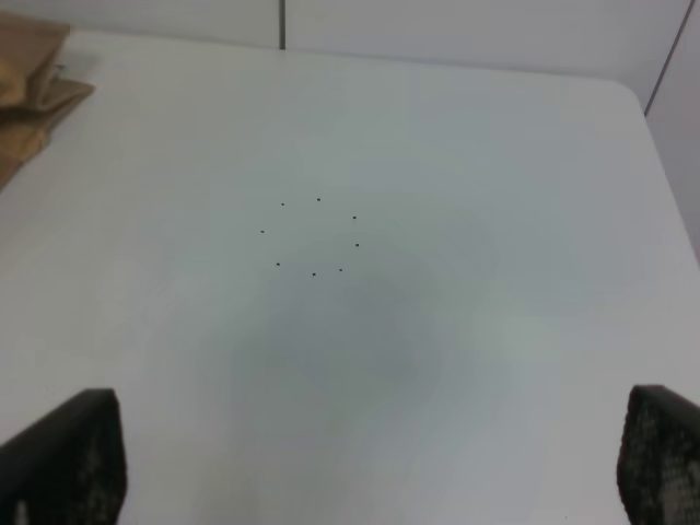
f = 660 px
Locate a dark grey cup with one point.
Not found
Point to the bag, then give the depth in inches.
(x=33, y=65), 24.4 inches
